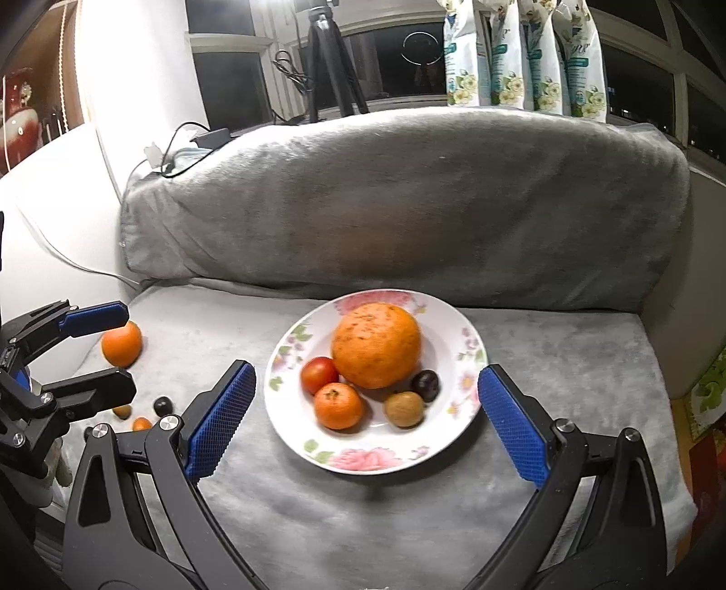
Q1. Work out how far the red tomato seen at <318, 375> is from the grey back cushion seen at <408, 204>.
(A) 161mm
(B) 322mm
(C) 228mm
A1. A

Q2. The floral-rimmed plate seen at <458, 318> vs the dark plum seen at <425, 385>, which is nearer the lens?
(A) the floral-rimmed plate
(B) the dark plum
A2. B

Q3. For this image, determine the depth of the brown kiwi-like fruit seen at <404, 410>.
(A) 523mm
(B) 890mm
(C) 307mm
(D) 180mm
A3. D

